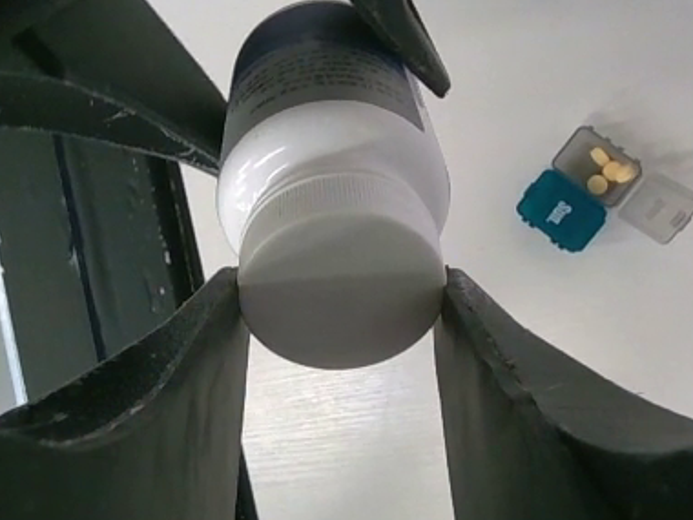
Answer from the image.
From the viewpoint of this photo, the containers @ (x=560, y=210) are 36cm away.
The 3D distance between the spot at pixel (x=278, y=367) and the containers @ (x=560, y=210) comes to 19cm.
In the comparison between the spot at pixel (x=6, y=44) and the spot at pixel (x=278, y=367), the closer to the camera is the spot at pixel (x=6, y=44).
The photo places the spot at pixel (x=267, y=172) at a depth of 14cm.
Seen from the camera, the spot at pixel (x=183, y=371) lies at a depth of 9cm.
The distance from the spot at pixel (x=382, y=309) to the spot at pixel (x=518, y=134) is 27cm.
